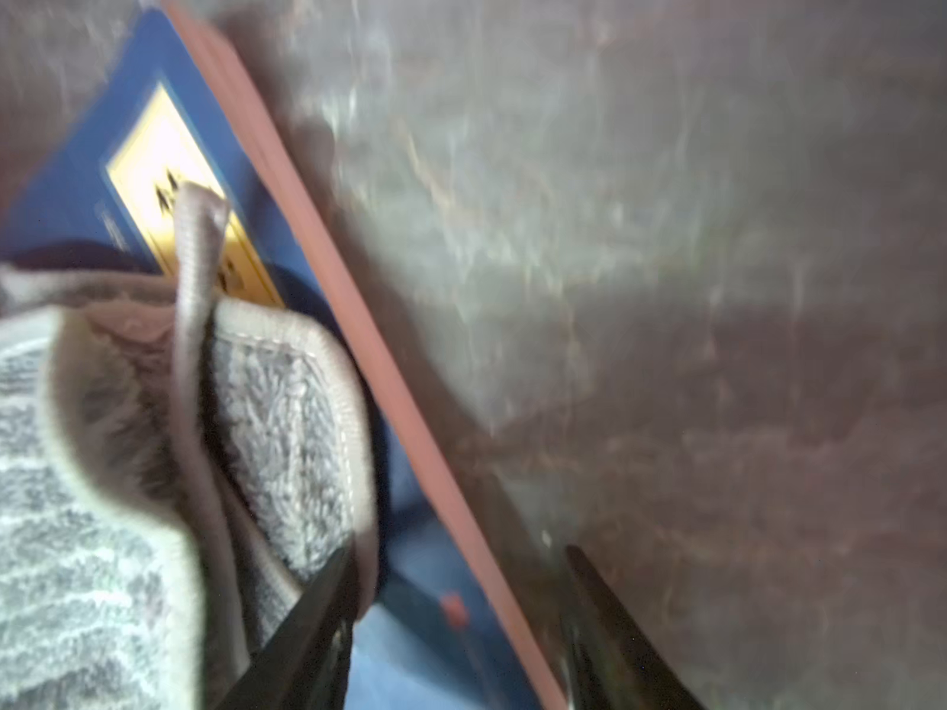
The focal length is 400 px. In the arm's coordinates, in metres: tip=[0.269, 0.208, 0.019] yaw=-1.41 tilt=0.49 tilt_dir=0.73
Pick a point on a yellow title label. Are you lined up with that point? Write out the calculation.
Yellow title label: at (158, 158)
Spot straight below the gripper: (459, 577)
Offset right in the picture ≈ -0.077 m
Offset up in the picture ≈ 0.096 m
Picture right, in the arm's axes = (cos(yaw), sin(yaw)) = (cos(-1.41), sin(-1.41)) = (0.160, -0.987)
Picture up, in the arm's axes = (-sin(yaw), cos(yaw)) = (0.987, 0.160)
Move = offset right × picture right + offset up × picture up = -0.077 × (0.160, -0.987) + 0.096 × (0.987, 0.160) = (0.082, 0.091) m
New position = tip + move = (0.269, 0.208) + (0.082, 0.091) = (0.351, 0.299) m
Length of the move = √(0.082² + 0.091²) = 0.122 m
Lined up (within 0.02 m)? 0.122 ≥ 0.02, so no
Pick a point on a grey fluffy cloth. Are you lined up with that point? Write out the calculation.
Grey fluffy cloth: at (110, 563)
Spot straight below the gripper: (459, 577)
Offset right in the picture ≈ -0.079 m
Offset up in the picture ≈ 0.004 m
Picture right, in the arm's axes = (cos(yaw), sin(yaw)) = (cos(-1.41), sin(-1.41)) = (0.160, -0.987)
Picture up, in the arm's axes = (-sin(yaw), cos(yaw)) = (0.987, 0.160)
Move = offset right × picture right + offset up × picture up = -0.079 × (0.160, -0.987) + 0.004 × (0.987, 0.160) = (-0.009, 0.079) m
New position = tip + move = (0.269, 0.208) + (-0.009, 0.079) = (0.260, 0.287) m
Length of the move = √((-0.009)² + 0.079²) = 0.080 m
Lined up (within 0.02 m)? 0.080 ≥ 0.02, so no
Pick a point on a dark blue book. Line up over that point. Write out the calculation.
Dark blue book: at (177, 122)
Spot straight below the gripper: (459, 577)
Offset right in the picture ≈ -0.068 m
Offset up in the picture ≈ 0.102 m
Picture right, in the arm's axes = (cos(yaw), sin(yaw)) = (cos(-1.41), sin(-1.41)) = (0.160, -0.987)
Picture up, in the arm's axes = (-sin(yaw), cos(yaw)) = (0.987, 0.160)
Move = offset right × picture right + offset up × picture up = -0.068 × (0.160, -0.987) + 0.102 × (0.987, 0.160) = (0.090, 0.083) m
New position = tip + move = (0.269, 0.208) + (0.090, 0.083) = (0.359, 0.291) m
Length of the move = √(0.090² + 0.083²) = 0.122 m
Already lined up (within 0.02 m)? 0.122 ≥ 0.02, so no
